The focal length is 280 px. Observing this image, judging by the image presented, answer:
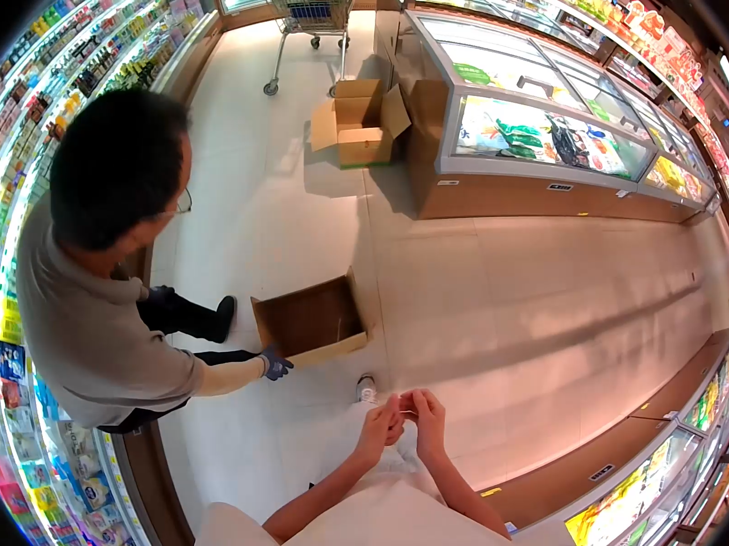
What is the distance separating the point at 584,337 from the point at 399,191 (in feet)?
5.051

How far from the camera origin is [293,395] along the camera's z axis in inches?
47.10

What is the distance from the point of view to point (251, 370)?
0.690 metres

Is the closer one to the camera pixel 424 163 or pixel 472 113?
pixel 472 113

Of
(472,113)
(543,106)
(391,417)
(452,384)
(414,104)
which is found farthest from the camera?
(414,104)

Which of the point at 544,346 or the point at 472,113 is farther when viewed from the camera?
the point at 544,346

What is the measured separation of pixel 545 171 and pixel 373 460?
1.437 metres

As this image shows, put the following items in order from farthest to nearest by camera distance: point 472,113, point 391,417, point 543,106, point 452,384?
1. point 452,384
2. point 472,113
3. point 543,106
4. point 391,417

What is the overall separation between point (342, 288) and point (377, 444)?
93.8 cm

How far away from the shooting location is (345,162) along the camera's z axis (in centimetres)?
148.4

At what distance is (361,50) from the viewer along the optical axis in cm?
198.5

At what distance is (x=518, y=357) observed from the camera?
1.290m

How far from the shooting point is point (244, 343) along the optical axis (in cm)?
128.1

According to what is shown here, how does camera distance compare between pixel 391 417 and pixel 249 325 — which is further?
pixel 249 325

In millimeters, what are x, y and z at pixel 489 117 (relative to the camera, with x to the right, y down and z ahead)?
(550, -694, 1014)

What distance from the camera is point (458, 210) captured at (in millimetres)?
1415

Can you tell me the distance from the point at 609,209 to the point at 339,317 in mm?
1915

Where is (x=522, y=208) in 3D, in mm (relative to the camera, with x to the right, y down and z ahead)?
(949, -393, 1461)

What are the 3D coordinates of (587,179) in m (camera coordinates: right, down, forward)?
(1.260, -0.542, 1.143)

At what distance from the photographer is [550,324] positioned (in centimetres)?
134.1

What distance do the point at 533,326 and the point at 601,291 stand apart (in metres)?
0.670

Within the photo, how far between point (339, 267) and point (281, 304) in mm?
374

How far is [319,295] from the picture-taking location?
48.42 inches
